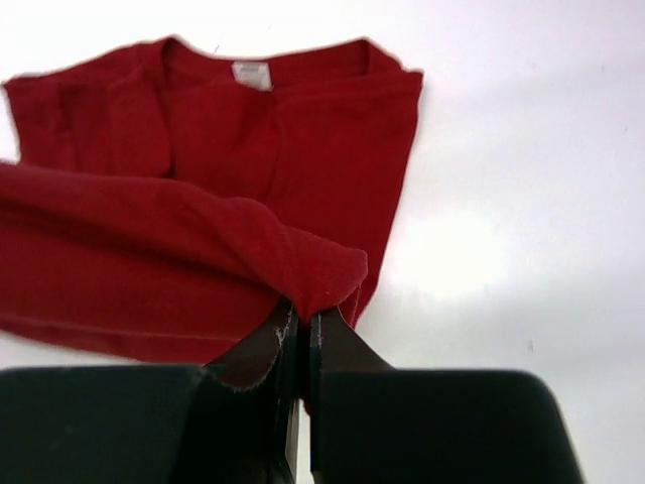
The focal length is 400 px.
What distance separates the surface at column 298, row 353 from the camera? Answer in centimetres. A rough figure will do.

About 9 centimetres

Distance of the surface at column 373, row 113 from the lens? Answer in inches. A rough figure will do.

About 11 inches

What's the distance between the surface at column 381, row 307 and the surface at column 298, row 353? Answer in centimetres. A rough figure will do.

About 18 centimetres

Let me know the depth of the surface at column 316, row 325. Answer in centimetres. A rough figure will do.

About 10 centimetres

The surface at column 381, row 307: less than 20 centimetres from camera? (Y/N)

N

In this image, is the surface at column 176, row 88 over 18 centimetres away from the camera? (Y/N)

Y

